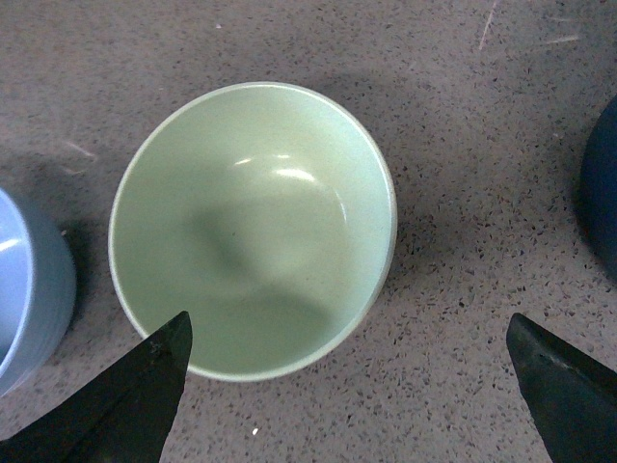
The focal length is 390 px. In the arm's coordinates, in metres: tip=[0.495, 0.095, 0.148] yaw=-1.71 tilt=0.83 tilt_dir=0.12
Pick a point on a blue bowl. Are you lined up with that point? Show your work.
Blue bowl: at (37, 270)
Where the gripper would land if lowered vertically: (376, 332)
Gap right in the image ≈ -0.162 m
Gap up in the image ≈ 0.027 m
Image right, in the arm's axes = (cos(yaw), sin(yaw)) = (cos(-1.71), sin(-1.71)) = (-0.139, -0.990)
Image up, in the arm's axes = (-sin(yaw), cos(yaw)) = (0.990, -0.139)
Move = gap right · image right + gap up · image up = -0.162 · (-0.139, -0.990) + 0.027 · (0.990, -0.139) = (0.049, 0.157) m
Target = tip + move = (0.495, 0.095) + (0.049, 0.157) = (0.544, 0.252) m
Length of the move = √(0.049² + 0.157²) = 0.164 m
Lined up (within 0.02 m)? 0.164 ≥ 0.02, so no
